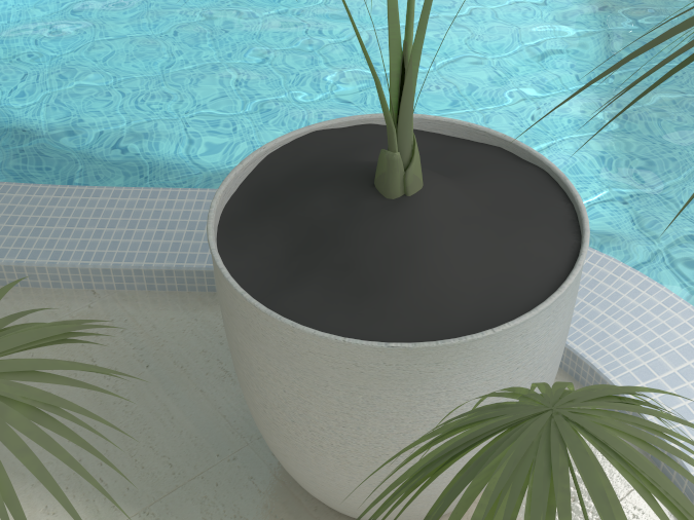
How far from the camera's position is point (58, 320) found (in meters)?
2.33

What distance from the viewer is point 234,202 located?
1663 mm

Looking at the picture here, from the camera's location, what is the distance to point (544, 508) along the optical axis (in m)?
0.91

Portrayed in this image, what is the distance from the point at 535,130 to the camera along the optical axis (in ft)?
11.4

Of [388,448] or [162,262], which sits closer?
[388,448]

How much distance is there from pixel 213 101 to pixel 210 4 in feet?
3.04

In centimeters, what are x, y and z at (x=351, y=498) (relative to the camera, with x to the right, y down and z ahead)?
(1, 43, 166)

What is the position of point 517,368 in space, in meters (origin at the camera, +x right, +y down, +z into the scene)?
(0.27, 0.17, 1.45)

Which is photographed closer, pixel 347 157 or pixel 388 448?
pixel 388 448

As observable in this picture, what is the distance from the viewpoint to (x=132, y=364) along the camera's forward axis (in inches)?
87.1

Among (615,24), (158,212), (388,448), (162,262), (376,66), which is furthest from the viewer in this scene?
(615,24)

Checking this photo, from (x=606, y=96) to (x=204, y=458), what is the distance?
7.90ft

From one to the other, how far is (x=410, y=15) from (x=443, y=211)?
33 cm

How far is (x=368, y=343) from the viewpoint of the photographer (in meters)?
1.34

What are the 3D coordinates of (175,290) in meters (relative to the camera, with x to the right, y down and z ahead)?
(-0.45, 0.08, 2.40)

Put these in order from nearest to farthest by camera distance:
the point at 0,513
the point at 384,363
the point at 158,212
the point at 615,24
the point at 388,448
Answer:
the point at 0,513 < the point at 384,363 < the point at 388,448 < the point at 158,212 < the point at 615,24

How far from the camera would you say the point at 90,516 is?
1894 millimetres

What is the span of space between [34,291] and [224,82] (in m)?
1.61

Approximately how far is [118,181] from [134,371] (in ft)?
3.99

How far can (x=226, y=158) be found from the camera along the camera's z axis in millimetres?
3342

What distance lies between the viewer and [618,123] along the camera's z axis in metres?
3.49

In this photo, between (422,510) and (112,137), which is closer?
(422,510)

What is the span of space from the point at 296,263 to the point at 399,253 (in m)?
0.18
